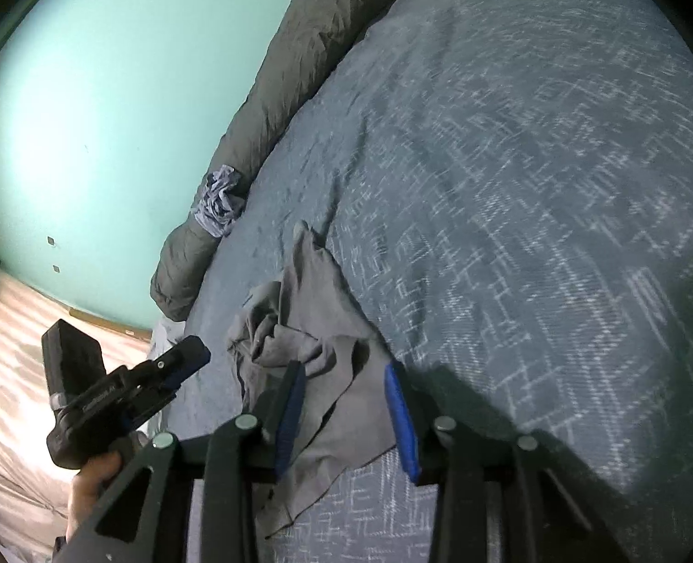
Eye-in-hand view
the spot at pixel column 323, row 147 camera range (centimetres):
39.8
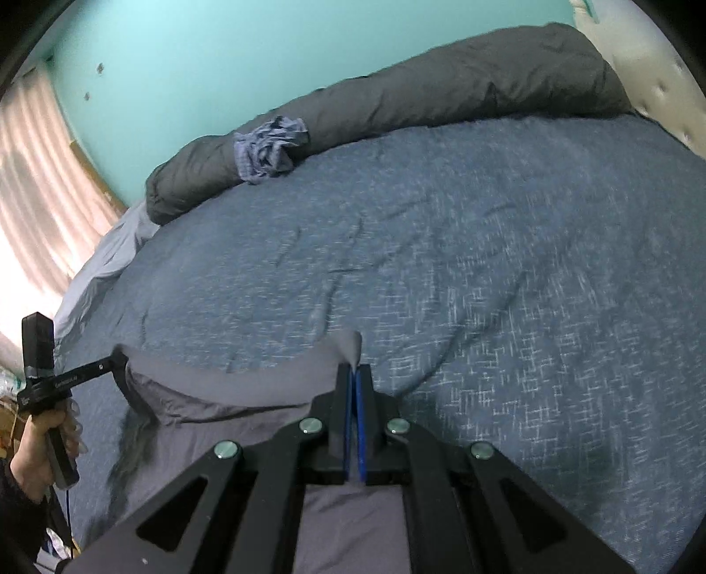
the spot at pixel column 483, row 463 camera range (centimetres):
5.9
